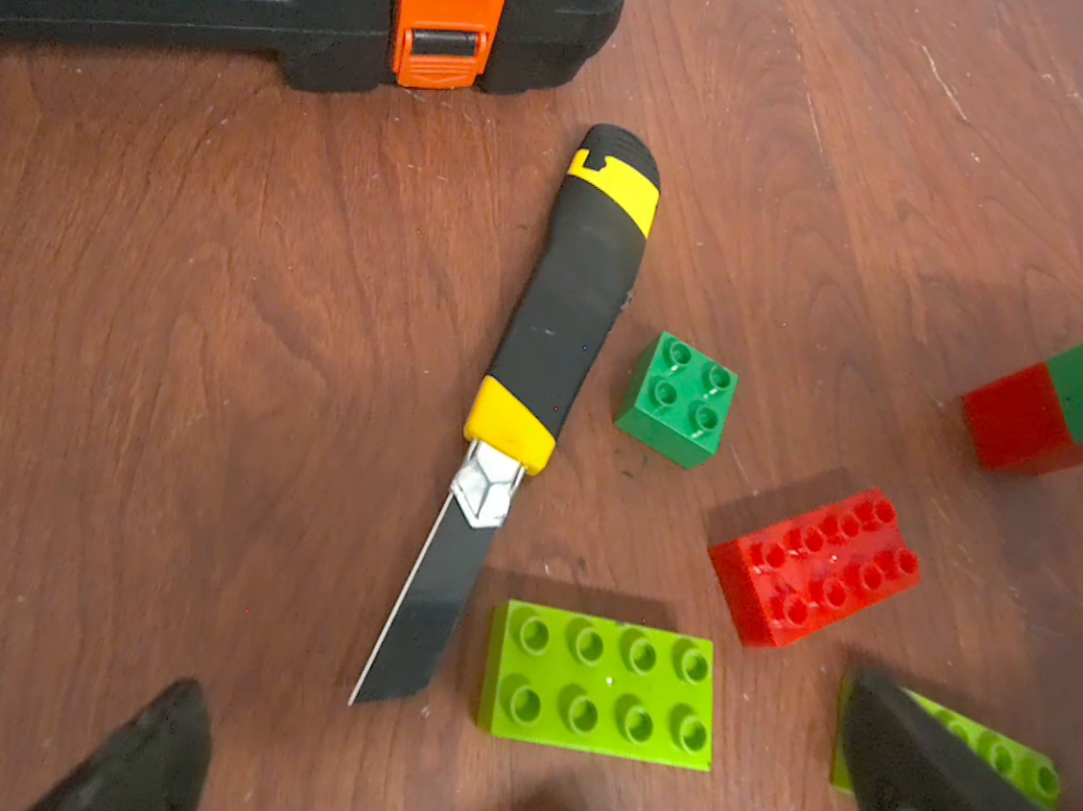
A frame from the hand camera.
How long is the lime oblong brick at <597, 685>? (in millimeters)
I'd say 66 millimeters.
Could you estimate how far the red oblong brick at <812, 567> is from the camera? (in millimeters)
The camera is 212 millimeters from the red oblong brick at <812, 567>.
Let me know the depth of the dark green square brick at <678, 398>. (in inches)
Depth: 8.5 inches.
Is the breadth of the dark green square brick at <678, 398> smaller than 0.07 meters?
yes
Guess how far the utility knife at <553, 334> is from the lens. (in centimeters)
It's 22.1 centimeters away.
